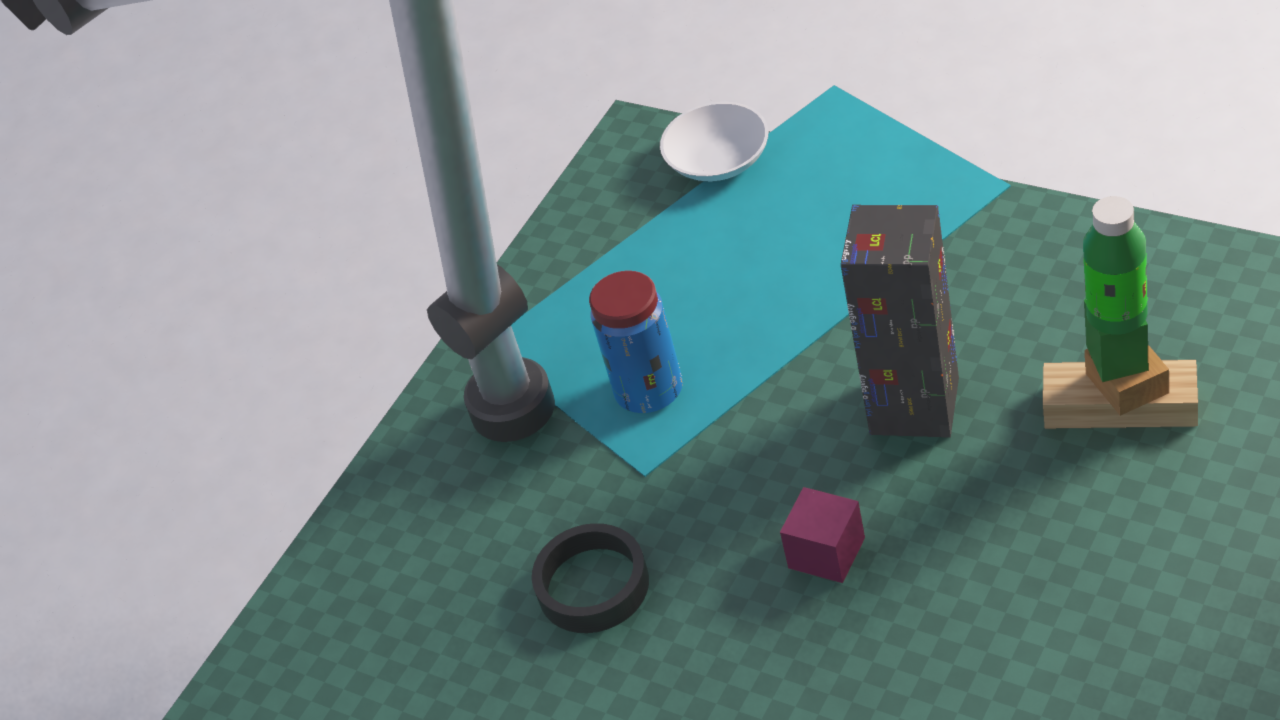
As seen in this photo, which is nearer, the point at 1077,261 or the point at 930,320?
the point at 930,320

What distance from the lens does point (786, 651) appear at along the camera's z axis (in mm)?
1647

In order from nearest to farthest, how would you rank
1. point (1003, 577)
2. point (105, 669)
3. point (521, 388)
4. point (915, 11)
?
1. point (1003, 577)
2. point (521, 388)
3. point (105, 669)
4. point (915, 11)

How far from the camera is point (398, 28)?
148.1 centimetres

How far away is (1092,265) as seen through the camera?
5.273 feet

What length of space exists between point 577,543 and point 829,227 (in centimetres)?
41.4

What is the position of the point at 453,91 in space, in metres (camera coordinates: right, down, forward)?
(-0.135, -0.195, 1.530)

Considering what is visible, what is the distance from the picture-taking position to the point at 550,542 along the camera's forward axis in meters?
1.74

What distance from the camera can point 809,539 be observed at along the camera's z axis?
1.66 meters

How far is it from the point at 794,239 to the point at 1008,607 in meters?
0.46

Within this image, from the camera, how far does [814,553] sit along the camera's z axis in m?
1.67

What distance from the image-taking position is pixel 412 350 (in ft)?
9.32

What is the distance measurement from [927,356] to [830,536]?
0.17 m

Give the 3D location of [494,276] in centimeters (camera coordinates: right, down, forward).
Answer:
(-11.9, -6.8, 172.4)

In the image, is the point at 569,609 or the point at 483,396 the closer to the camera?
the point at 569,609

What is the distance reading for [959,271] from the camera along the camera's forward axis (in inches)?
74.29

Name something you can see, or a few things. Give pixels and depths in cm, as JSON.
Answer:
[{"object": "box", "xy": [901, 319], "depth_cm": 166.3}]

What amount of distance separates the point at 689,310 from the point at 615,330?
6.56 inches
